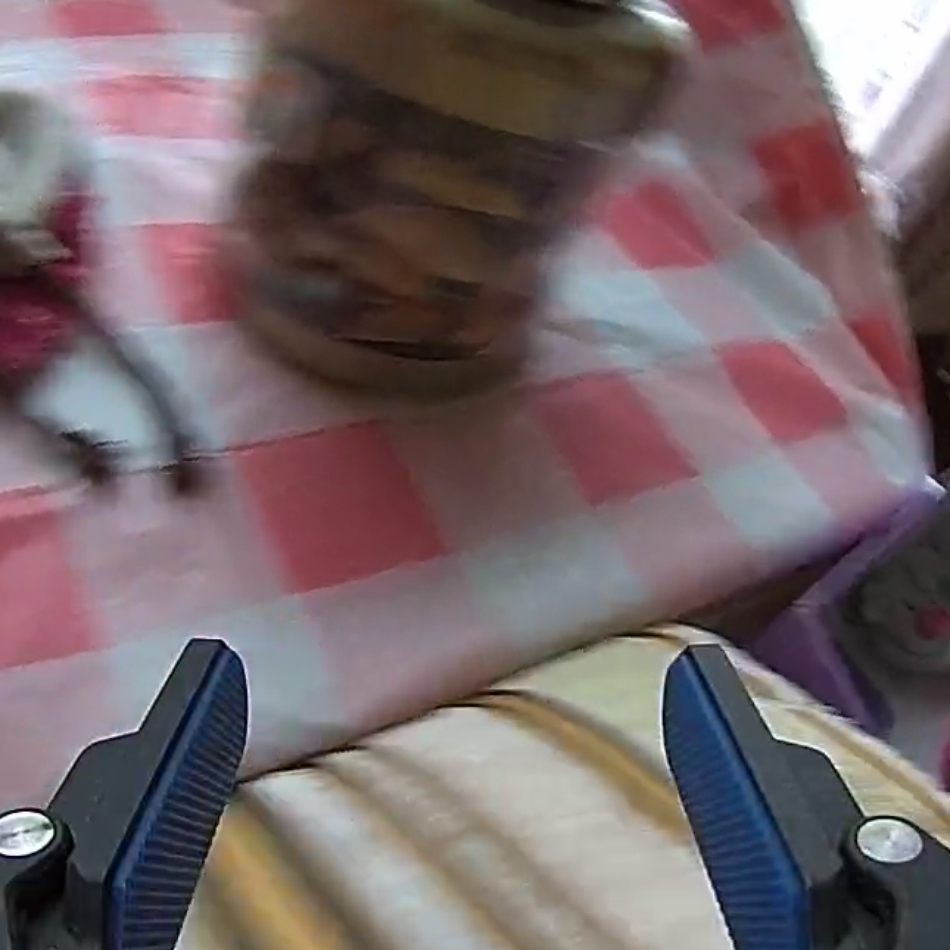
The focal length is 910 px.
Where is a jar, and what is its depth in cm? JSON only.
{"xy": [461, 50], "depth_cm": 22.8}
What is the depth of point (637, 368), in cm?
37.4
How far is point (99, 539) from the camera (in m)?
0.242
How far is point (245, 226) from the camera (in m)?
0.299
